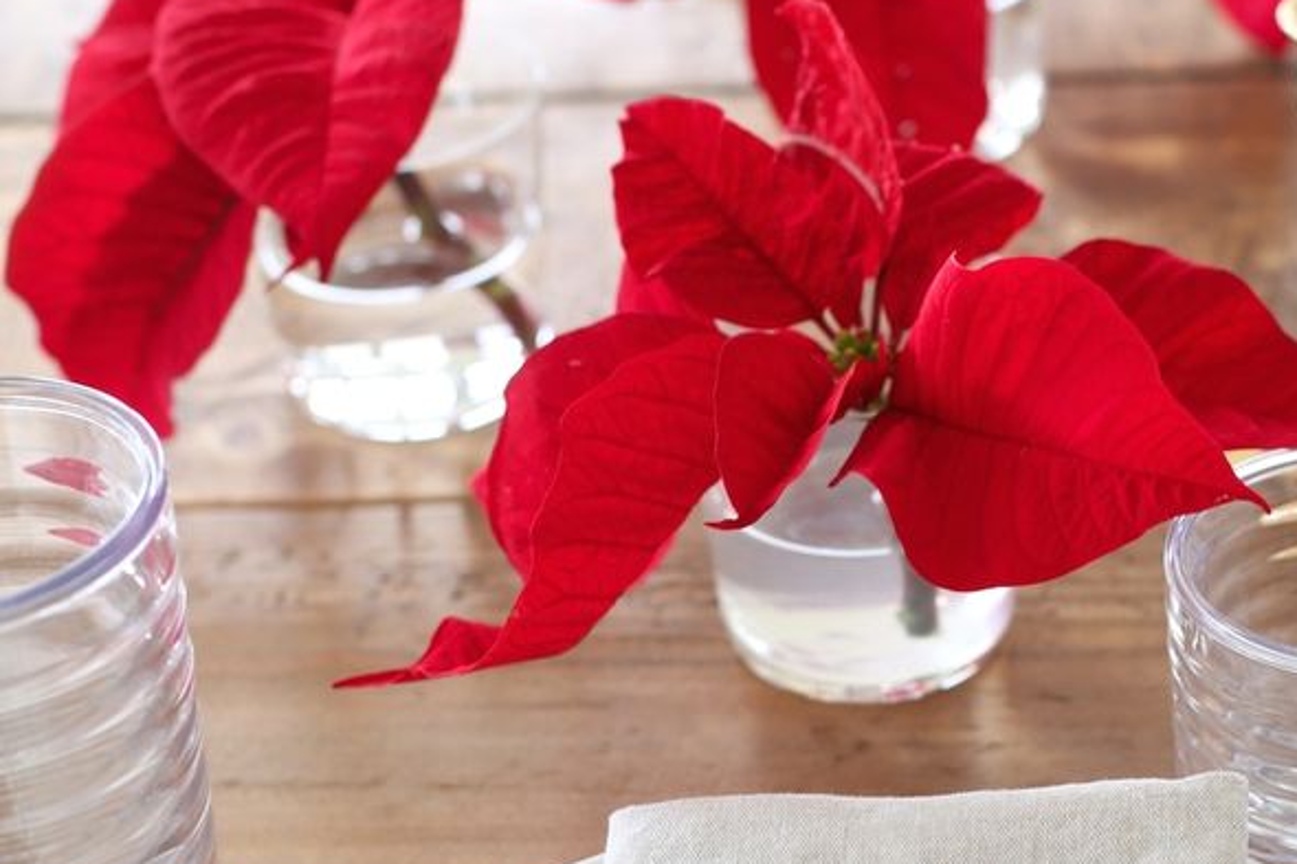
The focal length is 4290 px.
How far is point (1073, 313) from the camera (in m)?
0.845
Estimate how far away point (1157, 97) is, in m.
1.219
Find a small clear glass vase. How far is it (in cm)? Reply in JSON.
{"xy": [423, 275], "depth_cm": 111.1}
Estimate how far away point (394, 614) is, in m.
1.034
